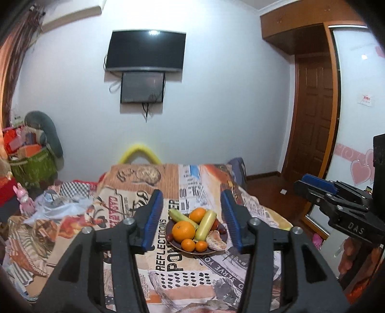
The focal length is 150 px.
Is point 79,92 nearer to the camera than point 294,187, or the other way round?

Point 294,187.

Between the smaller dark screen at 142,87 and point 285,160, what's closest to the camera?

The smaller dark screen at 142,87.

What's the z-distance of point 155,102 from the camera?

1.281 metres.

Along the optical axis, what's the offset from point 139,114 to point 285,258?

-1.234 metres.

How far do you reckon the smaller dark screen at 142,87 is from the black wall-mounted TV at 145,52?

0.351 metres.

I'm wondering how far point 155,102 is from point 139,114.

0.191 metres.

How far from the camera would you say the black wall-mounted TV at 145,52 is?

1.052 metres.

